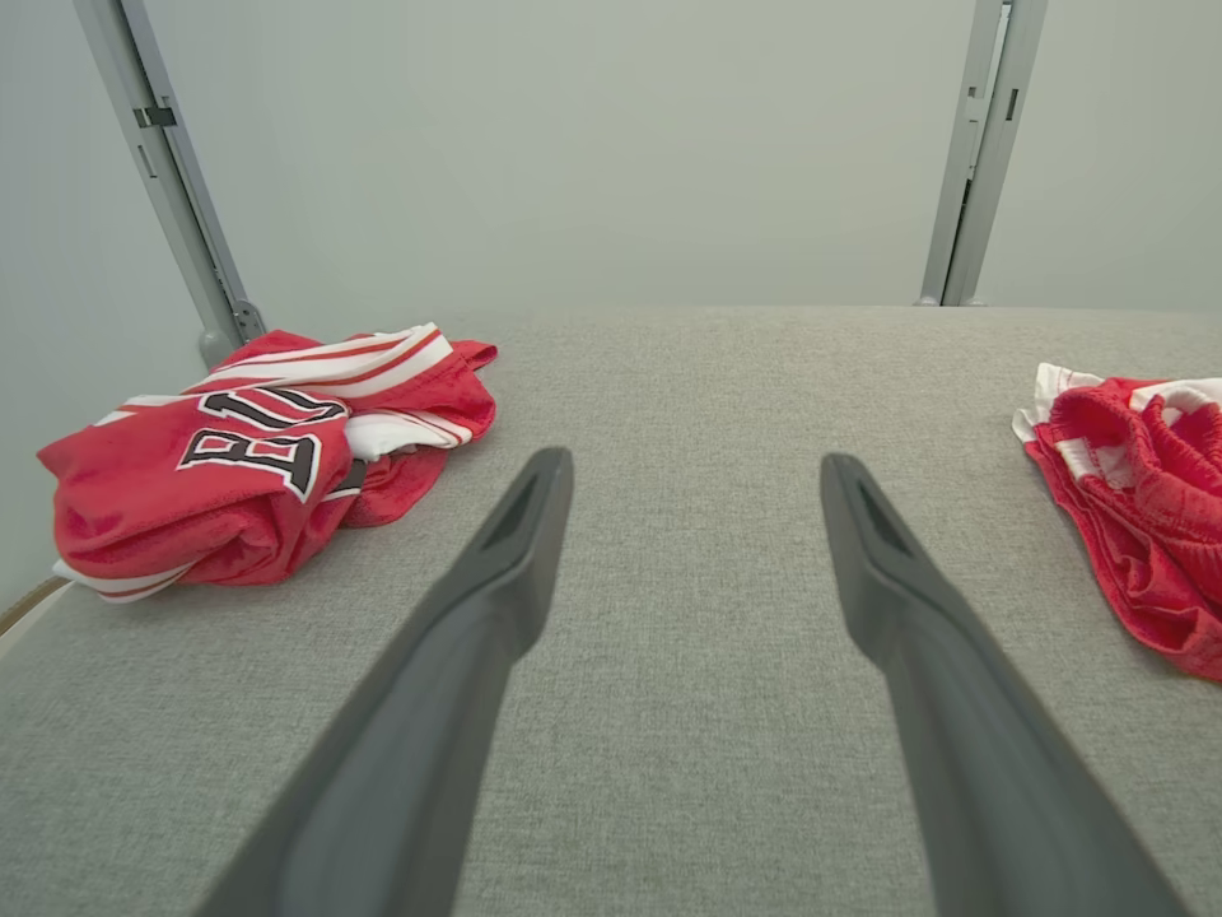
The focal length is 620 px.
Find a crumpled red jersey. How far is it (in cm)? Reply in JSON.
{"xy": [259, 447], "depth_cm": 23.8}
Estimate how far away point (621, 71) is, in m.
0.727
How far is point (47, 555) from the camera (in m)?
0.551
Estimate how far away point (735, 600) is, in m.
0.243
